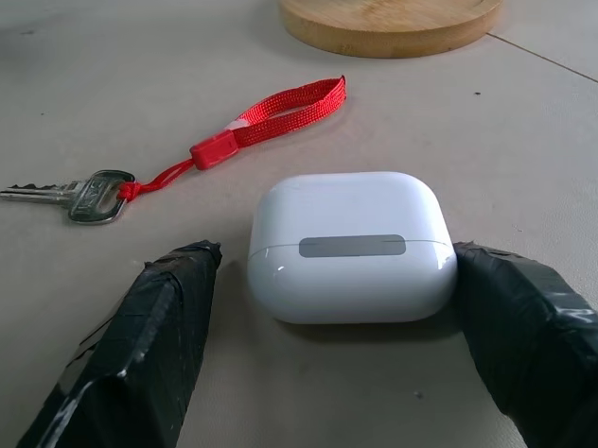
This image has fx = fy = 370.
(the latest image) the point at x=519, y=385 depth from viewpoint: 7 cm.
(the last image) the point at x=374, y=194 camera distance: 10 cm.
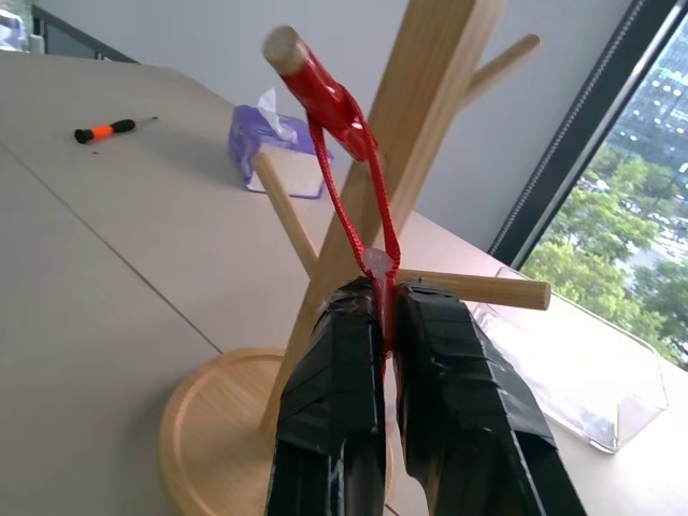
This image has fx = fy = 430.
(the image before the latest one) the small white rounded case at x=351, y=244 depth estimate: 9 cm.
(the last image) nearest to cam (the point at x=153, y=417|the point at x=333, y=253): The point at x=333, y=253.
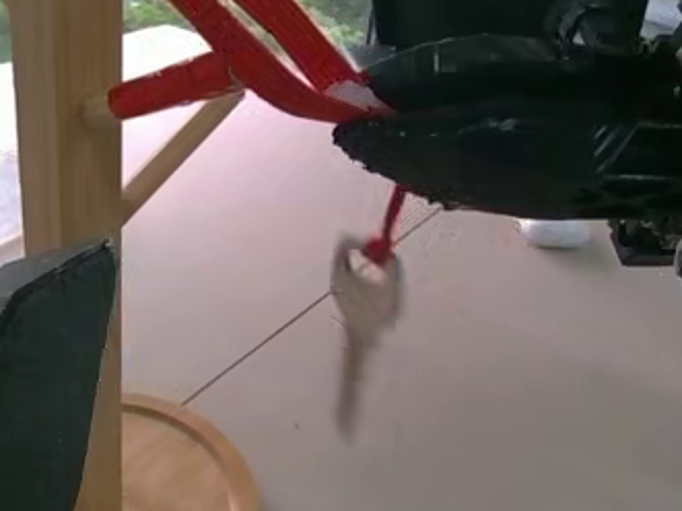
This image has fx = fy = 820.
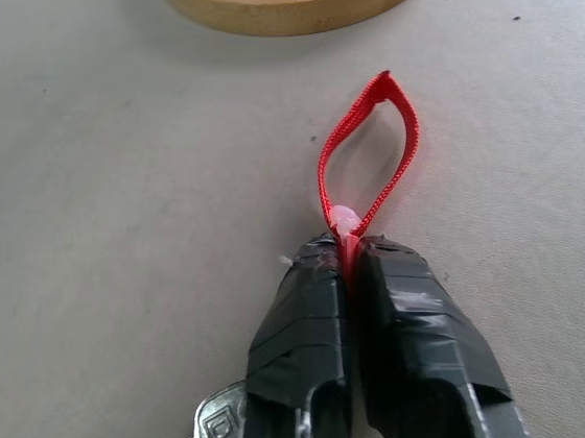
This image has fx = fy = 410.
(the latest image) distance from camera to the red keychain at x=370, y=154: 12 cm.
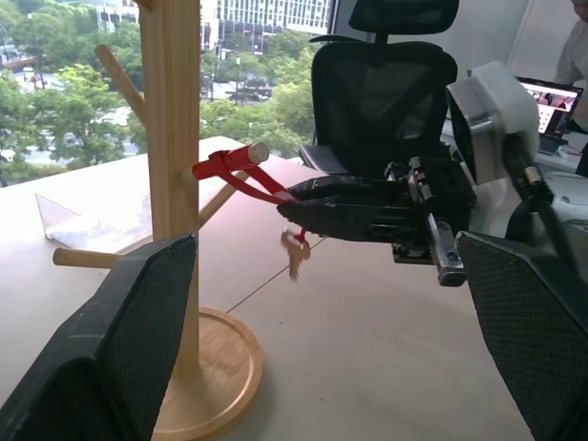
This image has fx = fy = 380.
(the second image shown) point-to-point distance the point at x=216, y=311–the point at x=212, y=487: 14 cm.
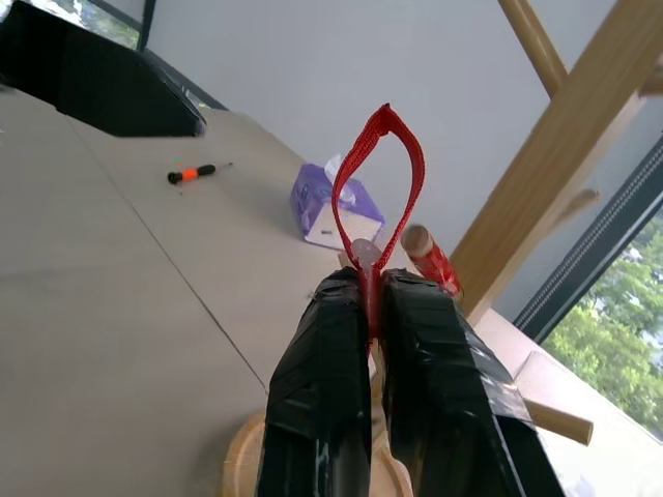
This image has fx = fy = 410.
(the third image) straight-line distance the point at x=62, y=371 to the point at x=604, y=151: 12 cm.
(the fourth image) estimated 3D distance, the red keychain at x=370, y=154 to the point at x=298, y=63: 5 cm.
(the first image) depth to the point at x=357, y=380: 9 cm.
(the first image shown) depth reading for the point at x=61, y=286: 11 cm.
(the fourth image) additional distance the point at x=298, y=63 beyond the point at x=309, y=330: 9 cm.
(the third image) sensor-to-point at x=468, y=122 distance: 16 cm.
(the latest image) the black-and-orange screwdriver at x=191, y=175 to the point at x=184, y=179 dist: 1 cm.
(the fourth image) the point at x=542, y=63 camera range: 13 cm.
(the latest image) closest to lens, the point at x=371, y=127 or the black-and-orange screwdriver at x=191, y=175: The point at x=371, y=127.
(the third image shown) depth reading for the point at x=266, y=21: 16 cm.
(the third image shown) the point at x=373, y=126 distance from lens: 16 cm.
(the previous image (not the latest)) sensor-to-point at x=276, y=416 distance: 27 cm.
